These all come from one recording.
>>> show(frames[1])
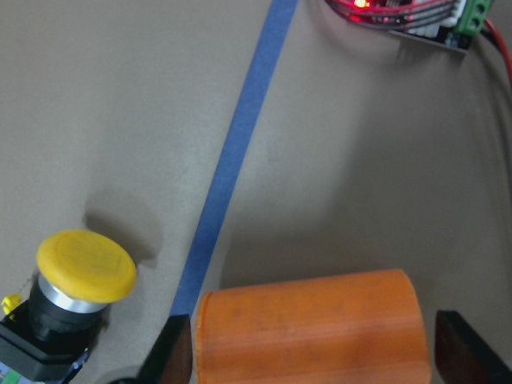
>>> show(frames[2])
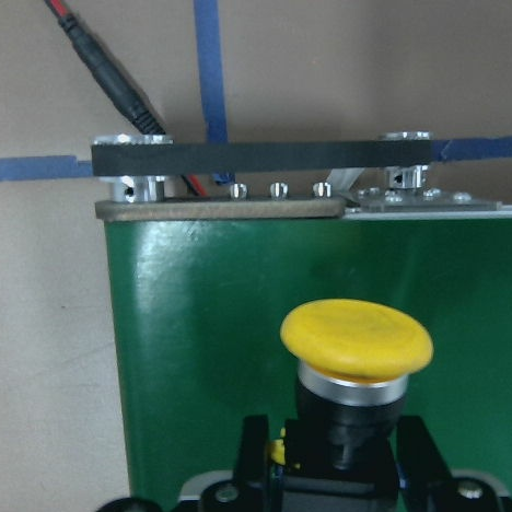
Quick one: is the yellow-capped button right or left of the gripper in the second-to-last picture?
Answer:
left
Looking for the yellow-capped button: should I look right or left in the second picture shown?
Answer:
right
